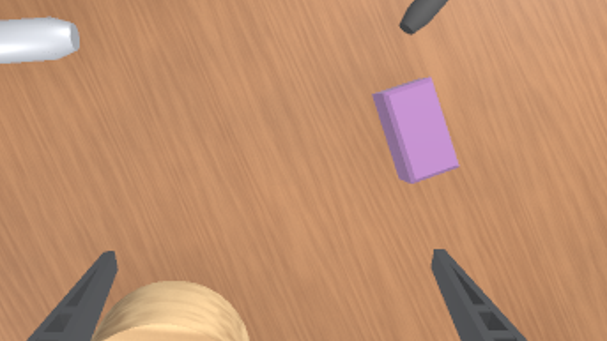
Prompt: Depth of the block at column 416, row 129 from the viewer?
Response: 15.8 centimeters

Prompt: Quick one: depth of the plug at column 15, row 41?
Response: 13.1 centimeters

Prompt: The spot at pixel column 41, row 182 — depth?
Response: 15.2 centimeters

Prompt: I'd like the distance from the camera to the spot at pixel column 234, row 322.
Response: 16.0 centimeters

Prompt: What depth does the camera see the spot at pixel column 68, row 135 at?
Response: 15.1 centimeters

